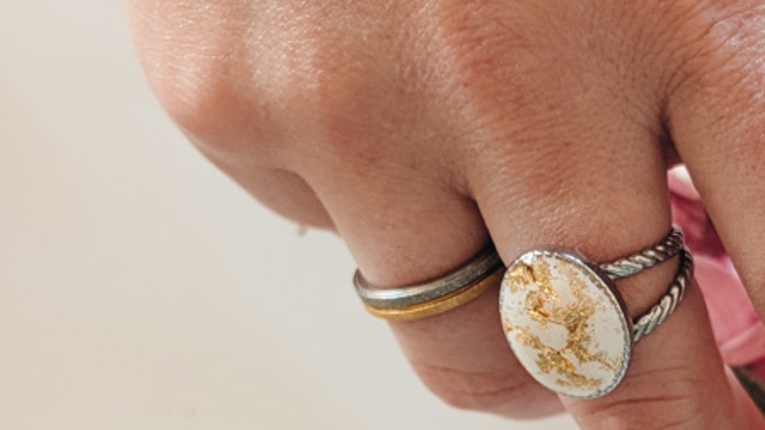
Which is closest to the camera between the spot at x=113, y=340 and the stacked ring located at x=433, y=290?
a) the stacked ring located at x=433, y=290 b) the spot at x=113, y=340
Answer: a
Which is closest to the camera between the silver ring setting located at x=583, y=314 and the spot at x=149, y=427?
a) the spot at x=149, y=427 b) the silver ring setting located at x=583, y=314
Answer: b
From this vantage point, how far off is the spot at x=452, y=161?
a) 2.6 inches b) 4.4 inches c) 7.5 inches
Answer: c
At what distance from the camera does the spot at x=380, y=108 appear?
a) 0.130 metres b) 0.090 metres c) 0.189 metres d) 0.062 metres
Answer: c
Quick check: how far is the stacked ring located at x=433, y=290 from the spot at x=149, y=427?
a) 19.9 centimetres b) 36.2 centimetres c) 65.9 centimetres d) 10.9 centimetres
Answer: d
